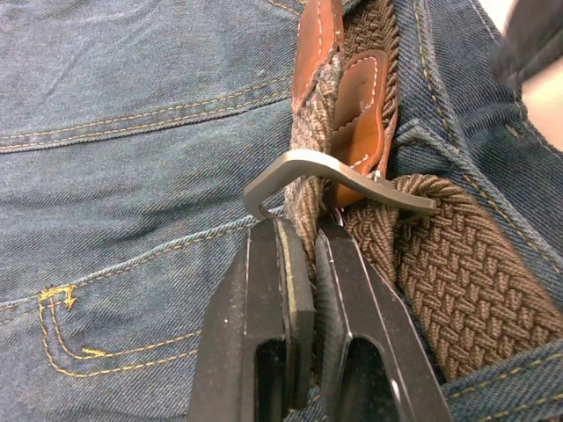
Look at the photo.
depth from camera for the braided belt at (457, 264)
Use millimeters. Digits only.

84

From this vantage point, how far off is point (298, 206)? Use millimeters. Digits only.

81

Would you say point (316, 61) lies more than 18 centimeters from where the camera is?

no

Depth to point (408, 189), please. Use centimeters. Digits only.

8.5

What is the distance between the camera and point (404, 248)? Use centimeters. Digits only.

9.0

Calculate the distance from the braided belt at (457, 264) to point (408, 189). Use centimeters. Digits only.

2.2

